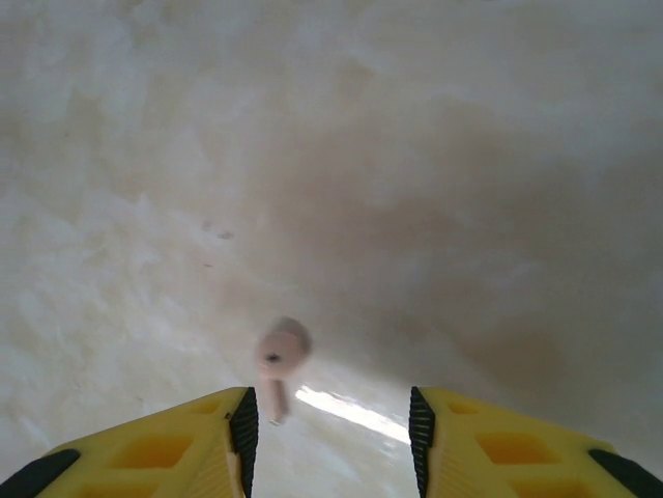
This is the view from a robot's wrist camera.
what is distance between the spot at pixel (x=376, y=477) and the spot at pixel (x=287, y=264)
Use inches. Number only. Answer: 3.0
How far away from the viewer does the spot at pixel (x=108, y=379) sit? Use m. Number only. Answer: 0.176
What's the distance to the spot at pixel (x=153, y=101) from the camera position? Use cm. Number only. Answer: 16.5
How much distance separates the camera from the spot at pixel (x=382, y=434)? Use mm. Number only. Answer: 130
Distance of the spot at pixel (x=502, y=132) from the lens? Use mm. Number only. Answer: 116
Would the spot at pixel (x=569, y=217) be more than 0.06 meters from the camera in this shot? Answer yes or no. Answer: yes
